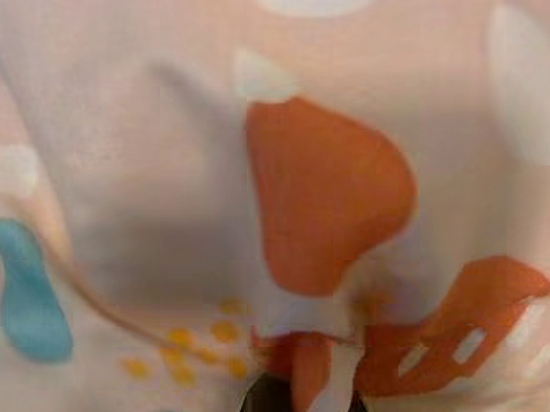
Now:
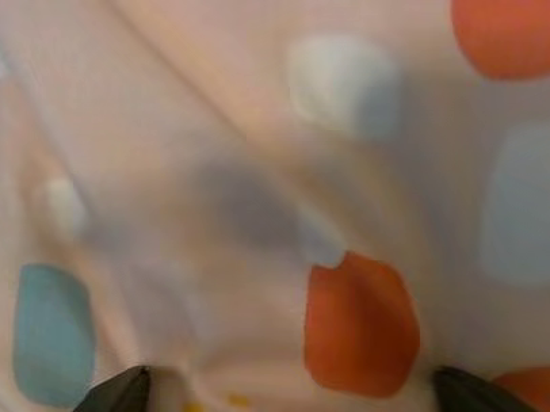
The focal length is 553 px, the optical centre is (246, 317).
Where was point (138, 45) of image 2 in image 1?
out of view
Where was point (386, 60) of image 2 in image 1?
out of view
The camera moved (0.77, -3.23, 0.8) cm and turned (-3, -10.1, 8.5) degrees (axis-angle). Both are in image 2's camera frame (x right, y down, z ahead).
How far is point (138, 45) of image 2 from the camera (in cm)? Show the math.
Same point in image 1: out of view, so can't triangulate
Depth by eye: about 9.4 cm
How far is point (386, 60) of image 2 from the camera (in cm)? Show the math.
Same point in image 1: out of view, so can't triangulate
Depth by eye: about 9.1 cm
